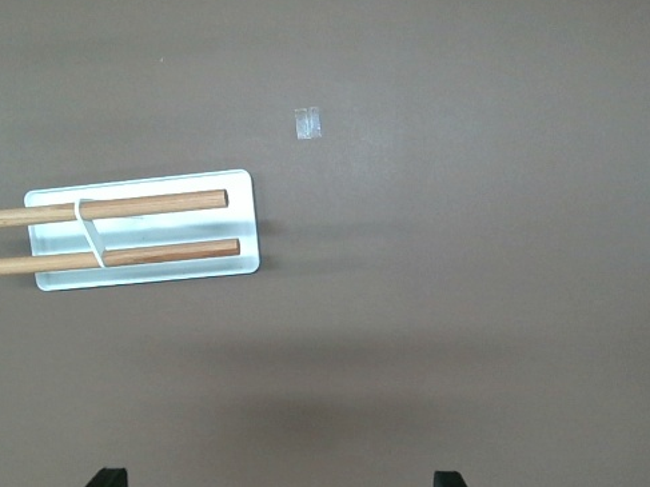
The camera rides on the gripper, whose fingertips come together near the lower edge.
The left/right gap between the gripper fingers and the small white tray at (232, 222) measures 75 mm to the left.
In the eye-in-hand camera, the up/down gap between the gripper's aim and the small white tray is 94 mm up.
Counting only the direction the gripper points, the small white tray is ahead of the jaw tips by 377 mm.
